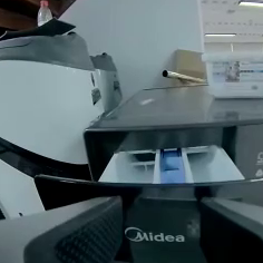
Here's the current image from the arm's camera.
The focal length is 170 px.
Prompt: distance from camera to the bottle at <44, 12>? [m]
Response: About 0.609 m

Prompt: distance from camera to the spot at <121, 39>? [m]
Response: About 1.456 m

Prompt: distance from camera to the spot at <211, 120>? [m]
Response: About 0.193 m

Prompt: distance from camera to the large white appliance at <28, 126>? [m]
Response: About 0.411 m

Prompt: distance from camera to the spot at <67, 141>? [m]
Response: About 0.459 m

